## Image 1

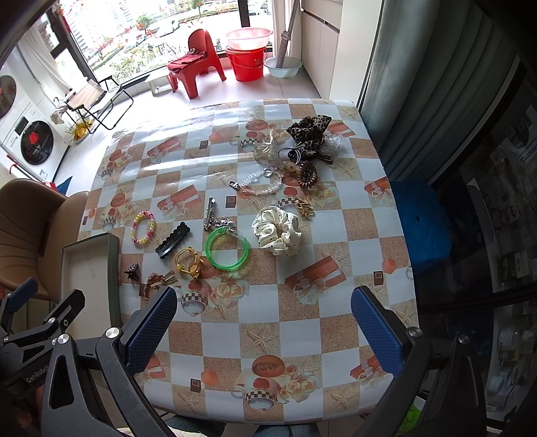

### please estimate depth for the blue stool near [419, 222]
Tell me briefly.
Around 19.3 inches.

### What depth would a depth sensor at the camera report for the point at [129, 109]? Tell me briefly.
Depth: 59.6 inches.

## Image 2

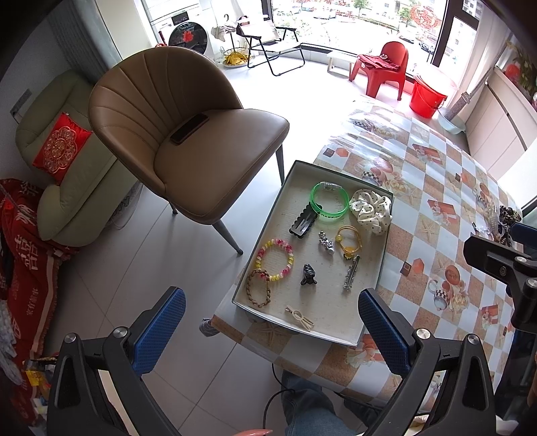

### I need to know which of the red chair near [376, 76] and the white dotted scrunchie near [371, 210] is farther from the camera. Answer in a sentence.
The red chair is the more distant one.

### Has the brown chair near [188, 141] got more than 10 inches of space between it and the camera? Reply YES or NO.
YES

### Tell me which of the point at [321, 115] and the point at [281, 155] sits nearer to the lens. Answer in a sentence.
The point at [281, 155] is in front.

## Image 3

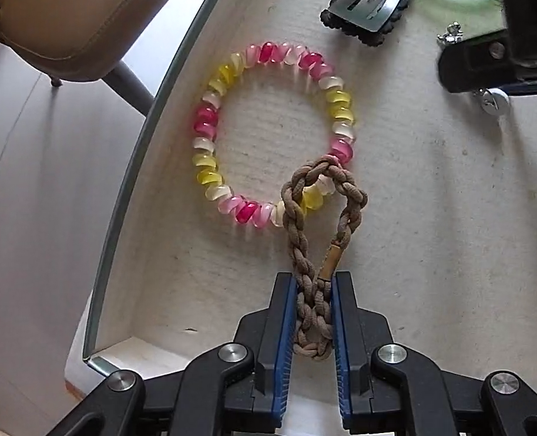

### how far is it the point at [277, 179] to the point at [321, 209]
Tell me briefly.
Somewhere around 0.8 inches.

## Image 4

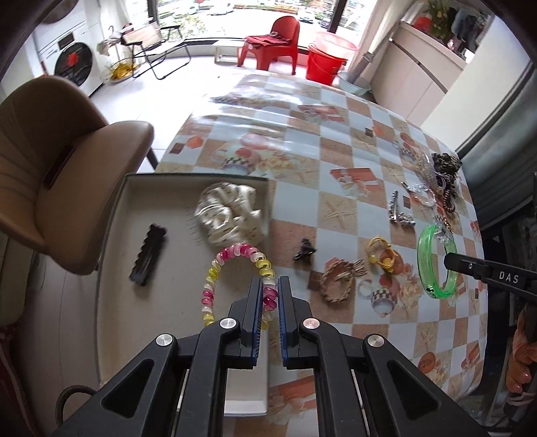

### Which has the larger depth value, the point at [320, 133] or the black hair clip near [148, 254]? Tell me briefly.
Farther: the point at [320, 133]

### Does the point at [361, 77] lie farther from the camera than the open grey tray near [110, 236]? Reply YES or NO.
YES

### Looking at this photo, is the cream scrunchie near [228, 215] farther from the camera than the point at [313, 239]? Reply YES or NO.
NO

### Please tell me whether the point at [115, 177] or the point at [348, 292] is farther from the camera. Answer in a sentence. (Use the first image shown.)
That would be the point at [115, 177].

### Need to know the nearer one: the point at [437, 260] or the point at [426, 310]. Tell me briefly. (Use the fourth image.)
The point at [426, 310], I think.

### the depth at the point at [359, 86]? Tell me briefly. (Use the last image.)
About 54.6 inches from the camera.

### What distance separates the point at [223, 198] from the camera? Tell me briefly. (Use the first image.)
Estimated at 15.7 inches.

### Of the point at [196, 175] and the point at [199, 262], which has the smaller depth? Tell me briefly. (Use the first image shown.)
The point at [199, 262].

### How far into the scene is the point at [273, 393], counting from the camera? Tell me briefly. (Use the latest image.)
Depth: 7.8 inches.

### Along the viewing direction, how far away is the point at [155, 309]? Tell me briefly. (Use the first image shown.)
Approximately 3.5 inches.

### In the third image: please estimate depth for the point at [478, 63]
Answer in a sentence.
Its depth is about 4.2 inches.

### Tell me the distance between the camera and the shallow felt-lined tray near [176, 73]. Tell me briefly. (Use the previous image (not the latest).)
Around 4.4 inches.

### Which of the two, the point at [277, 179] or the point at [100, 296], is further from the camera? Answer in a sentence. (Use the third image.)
The point at [277, 179] is deeper.

